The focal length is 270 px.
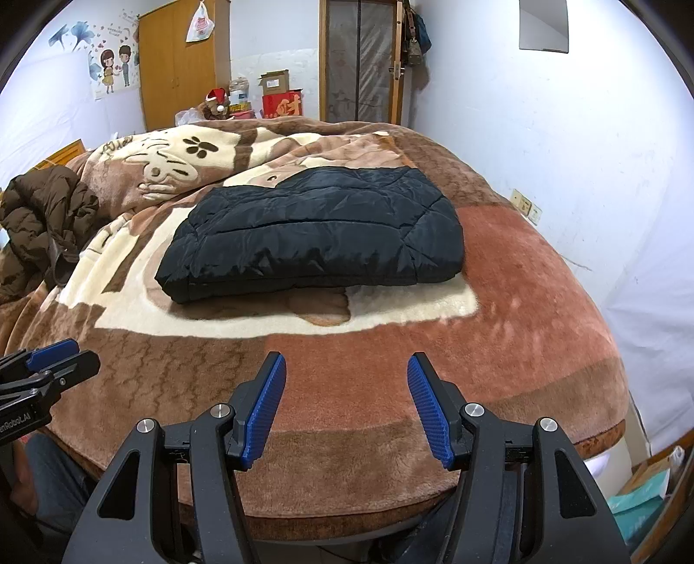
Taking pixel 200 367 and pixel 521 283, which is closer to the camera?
pixel 200 367

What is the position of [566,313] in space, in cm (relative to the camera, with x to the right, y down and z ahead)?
(35.1, 3.5, 31.5)

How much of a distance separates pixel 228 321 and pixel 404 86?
3059 millimetres

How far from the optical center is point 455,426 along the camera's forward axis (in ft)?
0.223

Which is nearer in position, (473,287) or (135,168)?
(473,287)

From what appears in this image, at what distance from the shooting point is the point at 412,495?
205 millimetres

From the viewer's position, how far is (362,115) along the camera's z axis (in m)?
2.686

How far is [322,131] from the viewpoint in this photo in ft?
3.419

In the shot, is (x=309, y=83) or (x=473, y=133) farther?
(x=309, y=83)

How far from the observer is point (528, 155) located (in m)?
1.022

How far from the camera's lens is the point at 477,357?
309 mm

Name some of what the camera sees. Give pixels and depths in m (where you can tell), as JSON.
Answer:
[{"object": "crumpled brown coat", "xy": [41, 217]}, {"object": "black quilted jacket", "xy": [312, 234], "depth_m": 0.355}]

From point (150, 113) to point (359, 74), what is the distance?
2.275 meters

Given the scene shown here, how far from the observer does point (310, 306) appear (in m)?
0.403

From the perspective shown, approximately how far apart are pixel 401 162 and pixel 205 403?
2.706ft

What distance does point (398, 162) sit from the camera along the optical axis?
77.9 centimetres

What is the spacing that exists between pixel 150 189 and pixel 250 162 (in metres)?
0.365

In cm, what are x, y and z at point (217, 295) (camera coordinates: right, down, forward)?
(-19.8, 0.6, 37.9)
